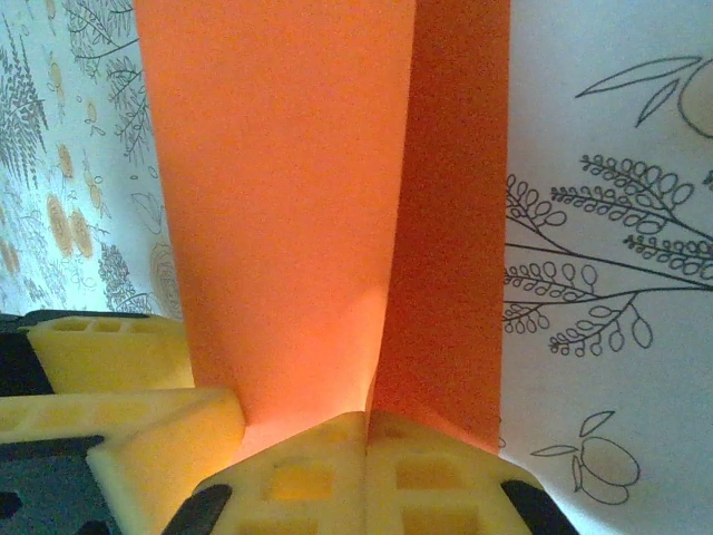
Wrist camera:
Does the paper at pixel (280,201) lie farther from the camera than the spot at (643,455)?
Yes
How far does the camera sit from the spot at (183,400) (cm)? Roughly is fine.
About 11 cm
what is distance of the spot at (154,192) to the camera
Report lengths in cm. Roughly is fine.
About 17 cm
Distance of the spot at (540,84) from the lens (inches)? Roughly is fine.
About 3 in
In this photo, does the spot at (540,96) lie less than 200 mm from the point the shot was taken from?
Yes
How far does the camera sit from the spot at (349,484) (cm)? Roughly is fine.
About 6 cm
